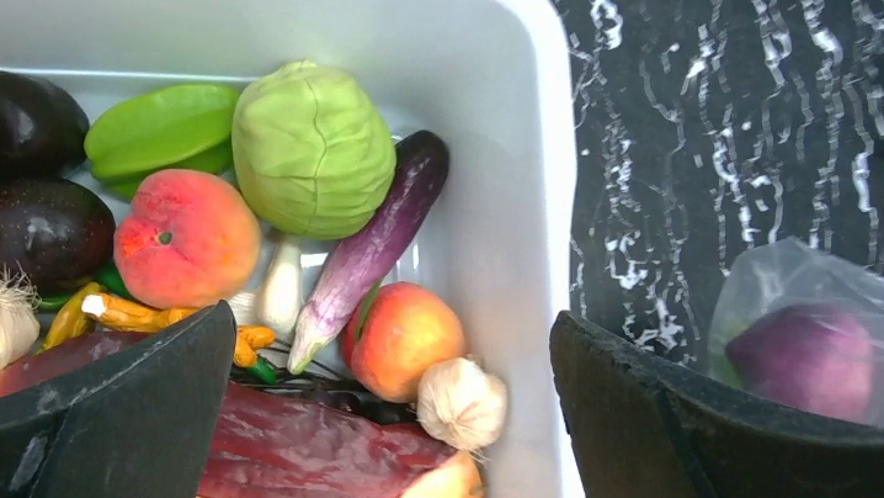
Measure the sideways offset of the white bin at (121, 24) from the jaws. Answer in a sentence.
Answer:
To line the gripper up with the white bin at (121, 24), it needs to move 13.7 cm left.
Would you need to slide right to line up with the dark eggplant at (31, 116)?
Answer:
no
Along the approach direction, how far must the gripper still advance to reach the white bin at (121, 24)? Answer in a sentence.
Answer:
The remaining forward travel before the fingers are even with the white bin at (121, 24) is 17.4 cm.
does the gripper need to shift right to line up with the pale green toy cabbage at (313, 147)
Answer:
no
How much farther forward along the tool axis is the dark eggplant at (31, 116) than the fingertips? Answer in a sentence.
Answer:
Along the gripper's pointing direction, the dark eggplant at (31, 116) lies ahead of the fingertips by 14.8 cm.
